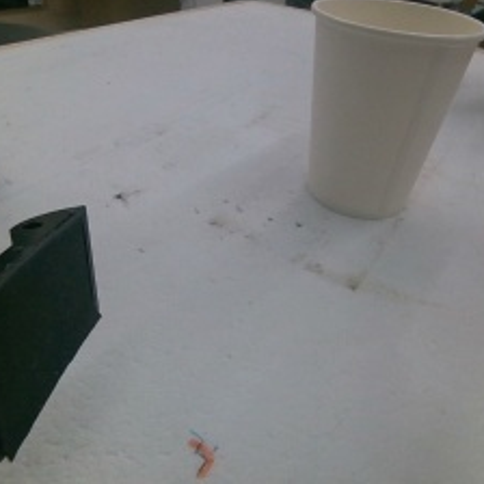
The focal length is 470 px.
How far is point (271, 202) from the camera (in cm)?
24.1
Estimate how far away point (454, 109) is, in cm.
38.2
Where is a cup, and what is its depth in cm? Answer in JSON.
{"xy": [396, 46], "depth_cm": 17.9}
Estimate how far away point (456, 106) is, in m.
0.386
